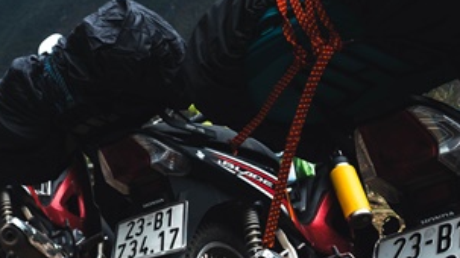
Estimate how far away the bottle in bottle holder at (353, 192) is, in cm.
321.7
